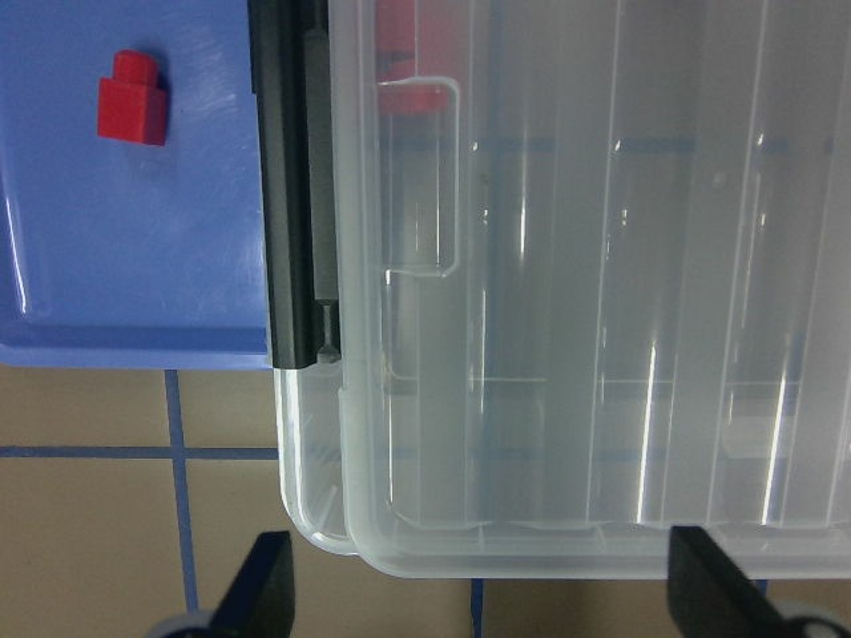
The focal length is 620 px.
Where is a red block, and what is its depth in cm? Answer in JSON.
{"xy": [130, 103], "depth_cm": 41.3}
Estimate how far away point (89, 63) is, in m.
0.429
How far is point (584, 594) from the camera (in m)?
0.533
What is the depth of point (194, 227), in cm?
45.9
